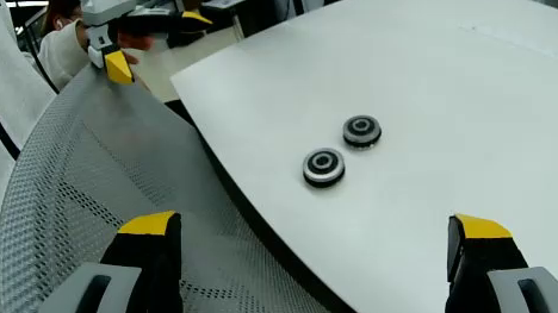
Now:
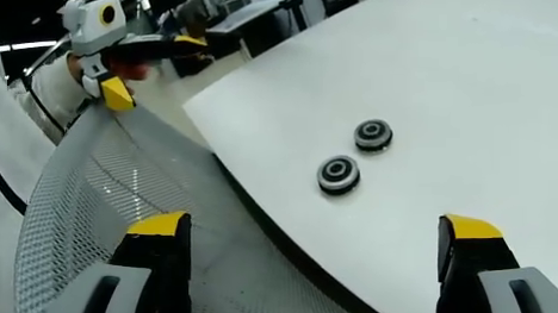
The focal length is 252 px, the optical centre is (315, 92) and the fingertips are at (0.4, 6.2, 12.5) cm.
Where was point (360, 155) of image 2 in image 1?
[347, 150]
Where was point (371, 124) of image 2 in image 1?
[361, 120]
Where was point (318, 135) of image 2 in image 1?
[304, 124]
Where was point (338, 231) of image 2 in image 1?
[320, 224]
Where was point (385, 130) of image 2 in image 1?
[375, 127]
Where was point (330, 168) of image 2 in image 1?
[316, 160]
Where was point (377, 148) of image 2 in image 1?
[365, 144]
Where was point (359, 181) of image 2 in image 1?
[344, 175]
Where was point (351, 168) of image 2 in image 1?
[337, 162]
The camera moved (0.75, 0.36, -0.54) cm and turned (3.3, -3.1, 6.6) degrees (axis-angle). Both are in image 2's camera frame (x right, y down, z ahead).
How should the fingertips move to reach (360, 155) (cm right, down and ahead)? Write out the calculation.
Same point in image 1: (347, 150)
Lens distortion: small
With the camera's turn undone = (347, 150) rotated by (-3.3, 3.1, -6.6) degrees = (369, 161)
Disparity in x = 369 - 360 = 9 px, too small to triangulate
Depth ~ 27.3 cm
Right of the camera ~ 5.0 cm
Down from the camera ~ 7.0 cm
Offset = (right, down, depth) - fingertips = (5.0, 7.0, 27.3) - (0.4, 6.2, 12.5) = (4.6, 0.8, 14.8) cm
Would closing now pinch that exact spot? no
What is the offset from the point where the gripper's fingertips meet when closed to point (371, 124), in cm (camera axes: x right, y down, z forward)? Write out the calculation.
Same point in image 1: (361, 120)
Lens distortion: small
With the camera's turn undone = (361, 120) rotated by (-3.3, 3.1, -6.6) degrees = (379, 129)
Disparity in x = 379 - 371 = 8 px, too small to triangulate
Depth ~ 28.1 cm
Right of the camera ~ 6.4 cm
Down from the camera ~ 3.6 cm
Offset = (right, down, depth) - fingertips = (6.4, 3.6, 28.1) - (0.4, 6.2, 12.5) = (6.0, -2.6, 15.6) cm
Would closing now pinch that exact spot? no
